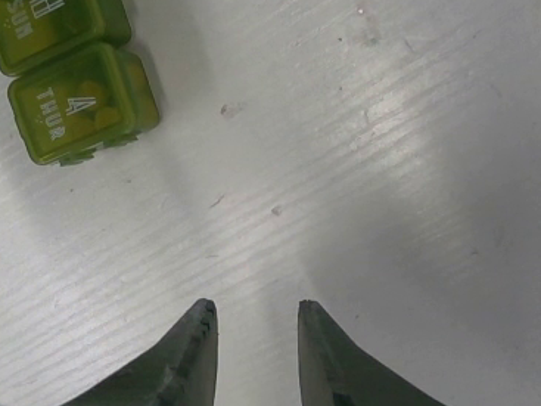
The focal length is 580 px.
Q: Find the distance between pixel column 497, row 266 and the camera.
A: 169 millimeters, roughly.
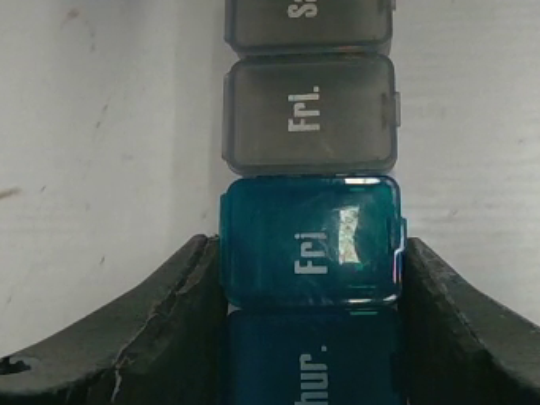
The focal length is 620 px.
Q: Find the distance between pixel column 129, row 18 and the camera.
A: 178 millimeters, roughly.
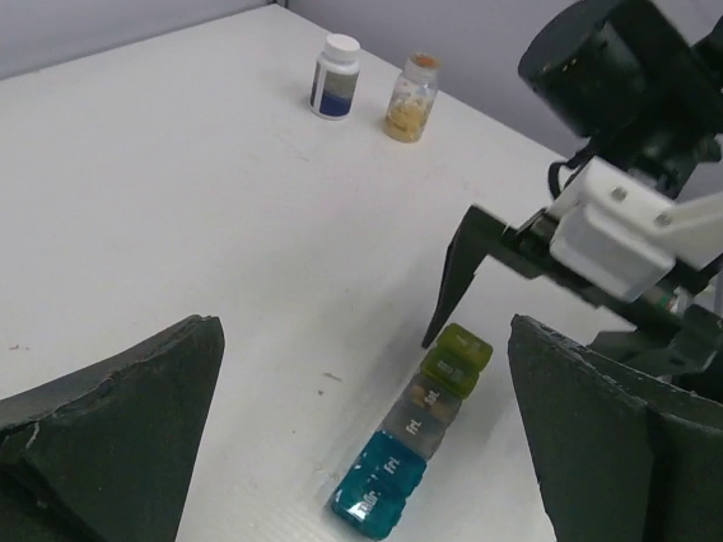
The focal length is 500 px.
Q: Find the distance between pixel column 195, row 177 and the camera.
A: 484 millimeters, roughly.
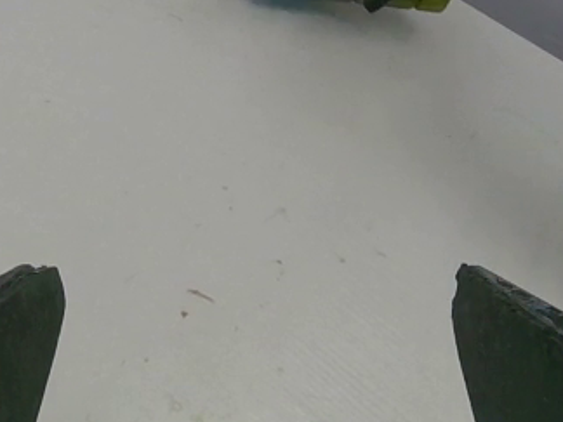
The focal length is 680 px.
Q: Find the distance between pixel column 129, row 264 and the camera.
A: 384 millimeters, roughly.
